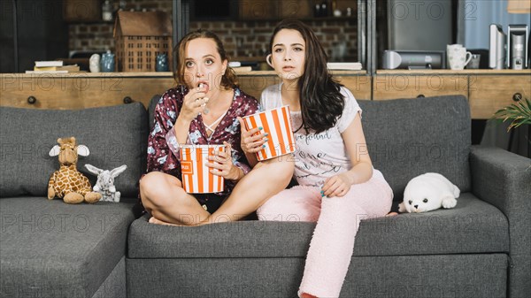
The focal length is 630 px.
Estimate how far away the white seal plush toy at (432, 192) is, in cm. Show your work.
Opposite edges: (399, 203), (460, 195)
Physical span ≈ 21.2 cm
Apparent span = √((460 - 399)² + (203 - 195)²) = 62 px
Depth = focal length · physical span / apparent span = 630 · 21.2 / 62 = 215.4 cm
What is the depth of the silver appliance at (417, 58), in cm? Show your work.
Opposite edges: (381, 59), (444, 59)
Physical span ≈ 29.6 cm
Apparent span = 444 - 381 = 63 px
Depth = focal length · physical span / apparent span = 630 · 29.6 / 63 = 296.0 cm
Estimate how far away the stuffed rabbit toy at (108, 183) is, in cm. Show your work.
Opposite edges: (84, 166), (127, 166)
Physical span ≈ 16.4 cm
Apparent span = 127 - 84 = 43 px
Depth = focal length · physical span / apparent span = 630 · 16.4 / 43 = 240.3 cm
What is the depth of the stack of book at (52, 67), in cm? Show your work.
Opposite edges: (25, 70), (79, 70)
Physical span ≈ 24.8 cm
Apparent span = 79 - 25 = 54 px
Depth = focal length · physical span / apparent span = 630 · 24.8 / 54 = 289.3 cm
